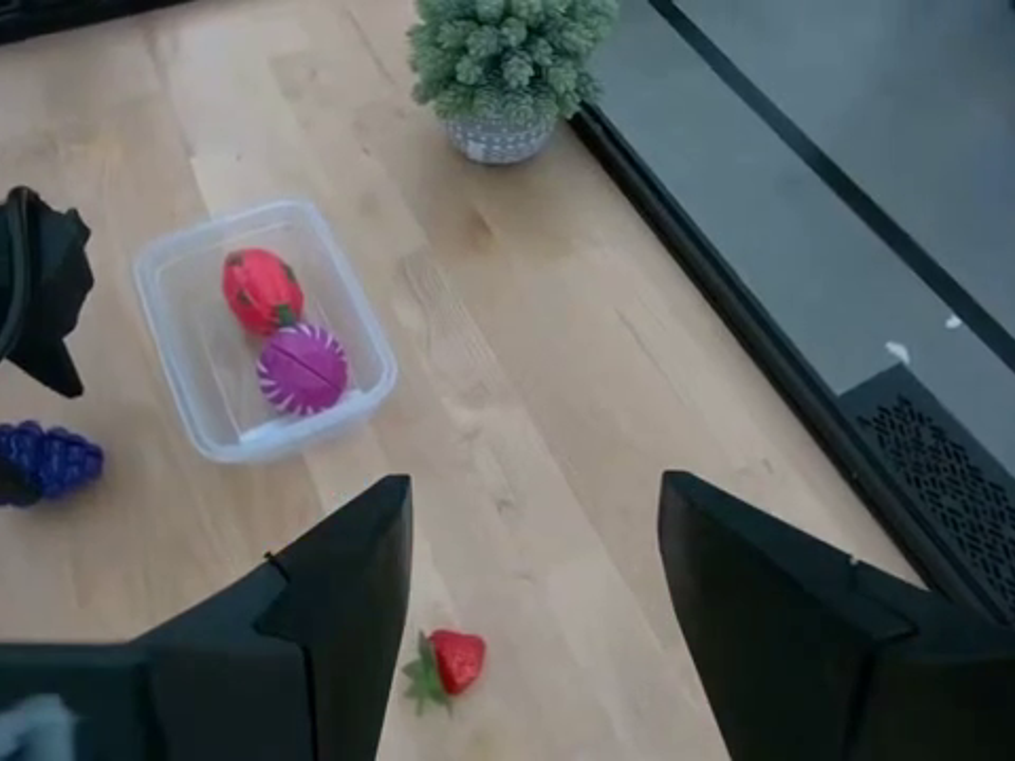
Input: The magenta ball — how wide is it in reality? Give it in cm.
Output: 5.3 centimetres.
Input: Find the depth of the magenta ball. Give it in cm.
Output: 40.1 centimetres.
